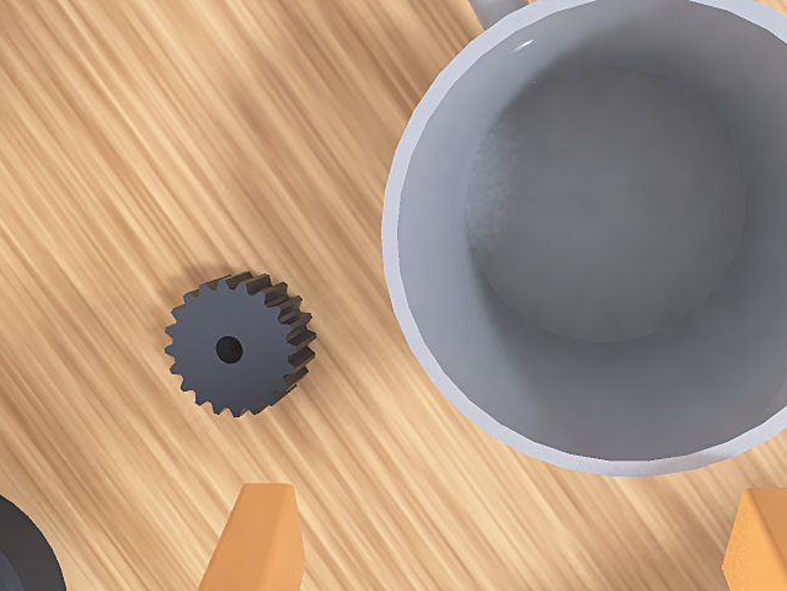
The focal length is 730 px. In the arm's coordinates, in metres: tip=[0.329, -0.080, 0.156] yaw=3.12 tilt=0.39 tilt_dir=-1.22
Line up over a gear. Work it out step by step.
Gear: at (260, 334)
Spot straight below the gripper: (540, 362)
Error right in the picture ~ -0.085 m
Error up in the picture ~ 0.010 m
Picture right, in the arm's axes = (cos(yaw), sin(yaw)) = (cos(3.12), sin(3.12)) = (-1.000, 0.022)
Picture up, in the arm's axes = (-sin(yaw), cos(yaw)) = (-0.022, -1.000)
Move = error right * picture right + error up * picture up = -0.085 * (-1.000, 0.022) + 0.010 * (-0.022, -1.000) = (0.085, -0.012) m
New position = tip + move = (0.329, -0.080) + (0.085, -0.012) = (0.414, -0.092) m
Distance to move = sqrt(0.085**2 + (-0.012)**2) = 0.086 m
Already lined up (within 0.02 m)? 0.086 >= 0.02, so no
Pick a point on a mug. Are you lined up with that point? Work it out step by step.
Mug: at (638, 229)
Spot straight below the gripper: (540, 362)
Error right in the picture ~ 0.028 m
Error up in the picture ~ 0.043 m
Picture right, in the arm's axes = (cos(yaw), sin(yaw)) = (cos(3.12), sin(3.12)) = (-1.000, 0.022)
Picture up, in the arm's axes = (-sin(yaw), cos(yaw)) = (-0.022, -1.000)
Move = error right * picture right + error up * picture up = 0.028 * (-1.000, 0.022) + 0.043 * (-0.022, -1.000) = (-0.029, -0.042) m
New position = tip + move = (0.329, -0.080) + (-0.029, -0.042) = (0.300, -0.122) m
Distance to move = sqrt((-0.029)**2 + (-0.042)**2) = 0.051 m
Lined up (within 0.02 m)? 0.051 >= 0.02, so no
